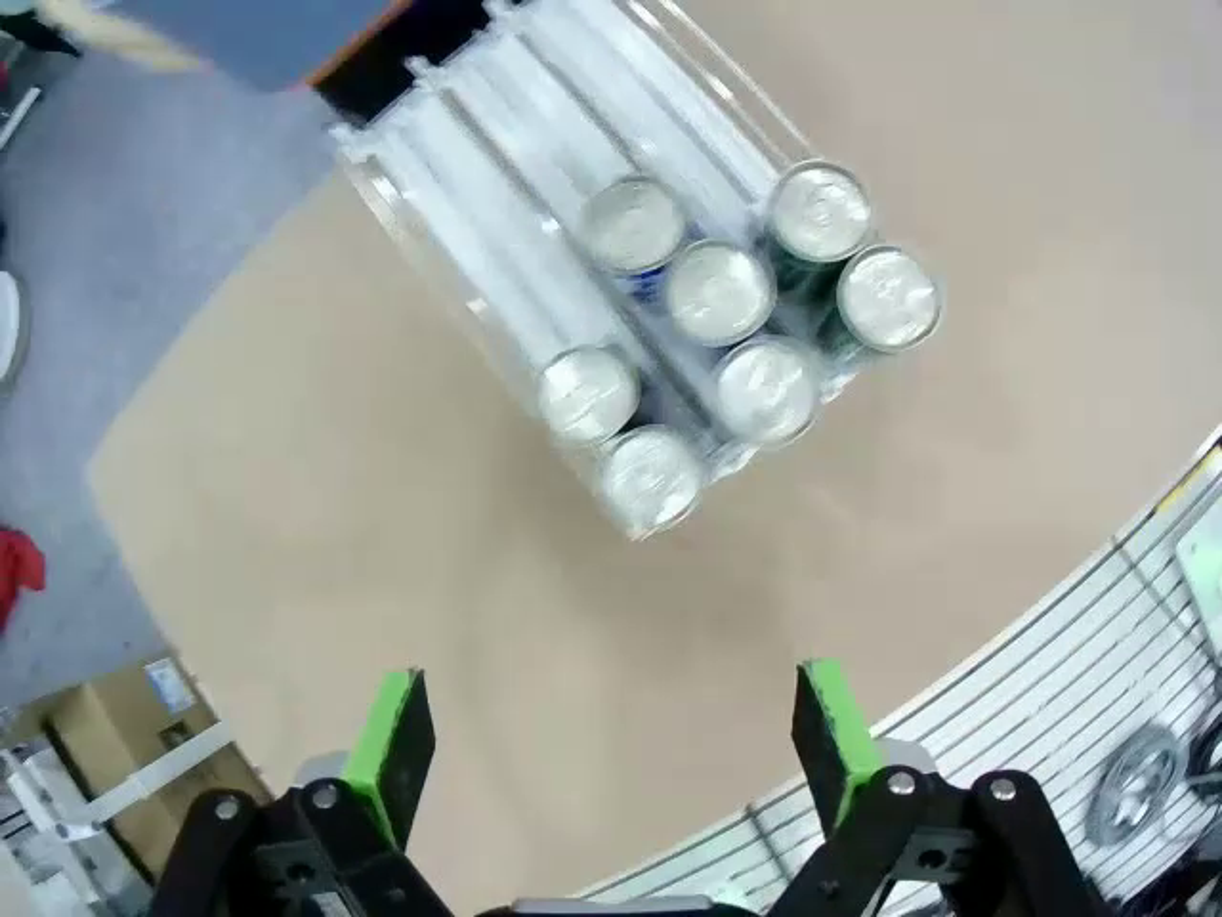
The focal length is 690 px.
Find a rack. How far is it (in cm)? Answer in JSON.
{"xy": [503, 201], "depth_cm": 46.5}
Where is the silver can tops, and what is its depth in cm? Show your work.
Position in the image: (718, 289)
Edges: (685, 252), (750, 335)
Span in pixels = sqrt((750 - 685)^2 + (335 - 252)^2) = 105 px
Real span ≈ 5.0 cm
Distance from the camera = focal length * real span / span in pixels = 690 * 5.0 / 105 = 32.9 cm
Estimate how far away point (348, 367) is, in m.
0.498
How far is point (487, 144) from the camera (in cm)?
46.6
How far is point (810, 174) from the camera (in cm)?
30.4
